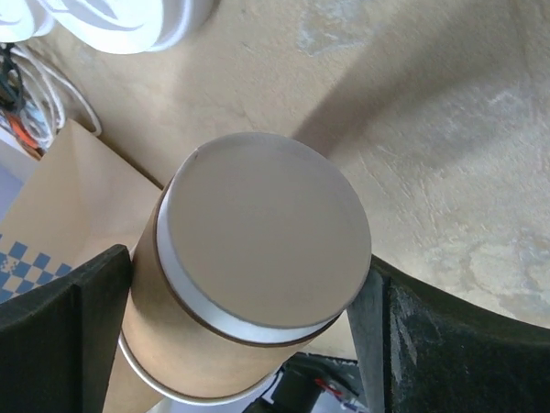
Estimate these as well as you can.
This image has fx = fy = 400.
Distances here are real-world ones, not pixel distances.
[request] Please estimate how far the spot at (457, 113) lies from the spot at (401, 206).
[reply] ~63 mm
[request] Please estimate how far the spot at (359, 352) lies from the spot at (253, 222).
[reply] ~58 mm
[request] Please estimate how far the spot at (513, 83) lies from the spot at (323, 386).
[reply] ~566 mm
